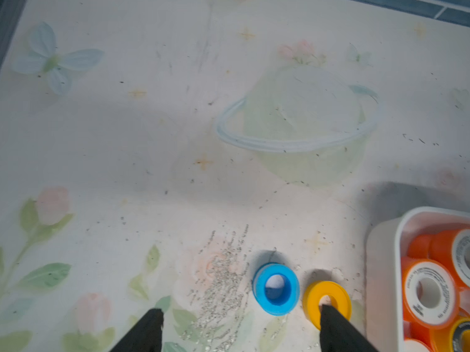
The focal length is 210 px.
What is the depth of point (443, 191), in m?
0.331
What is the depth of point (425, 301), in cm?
25.0
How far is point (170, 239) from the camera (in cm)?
26.7
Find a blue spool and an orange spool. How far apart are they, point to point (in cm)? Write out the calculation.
Blue spool: pixel (279, 305), depth ≈ 24.7 cm
Orange spool: pixel (430, 294), depth ≈ 24.8 cm
Gap in the image plane ≈ 18.1 cm
Depth gap = 24.8 - 24.7 = 0.1 cm
Distance = sqrt(gap in the image plane^2 + depth gap^2) = sqrt(18.1^2 + 0.1^2) = 18.1 cm
